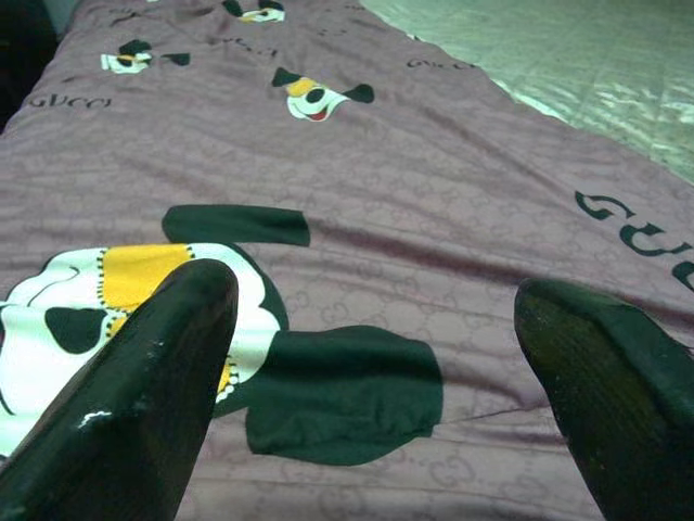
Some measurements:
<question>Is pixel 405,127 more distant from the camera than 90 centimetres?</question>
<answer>No.</answer>
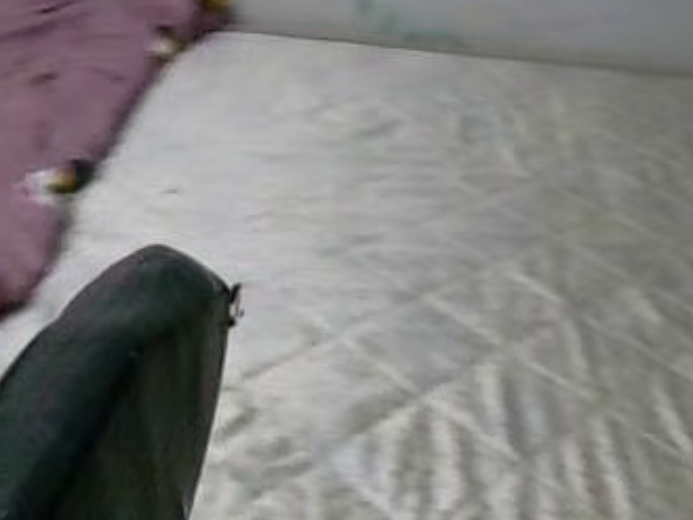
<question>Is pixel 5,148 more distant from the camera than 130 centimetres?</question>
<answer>No.</answer>
